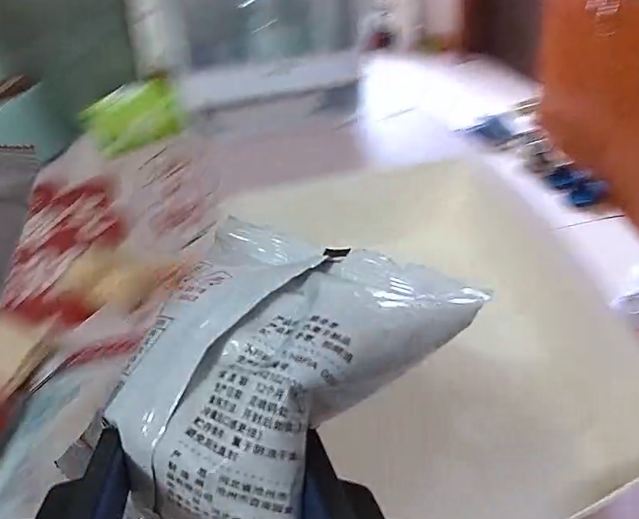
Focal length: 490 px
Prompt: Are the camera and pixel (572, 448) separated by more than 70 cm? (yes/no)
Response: no

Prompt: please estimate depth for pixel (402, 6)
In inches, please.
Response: 107.8 in

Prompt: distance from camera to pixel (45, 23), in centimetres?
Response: 58.2 cm

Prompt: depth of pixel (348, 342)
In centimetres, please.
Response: 10.9 cm

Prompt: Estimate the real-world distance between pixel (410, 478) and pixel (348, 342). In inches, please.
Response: 8.7 in

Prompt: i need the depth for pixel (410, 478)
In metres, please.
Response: 0.287 m

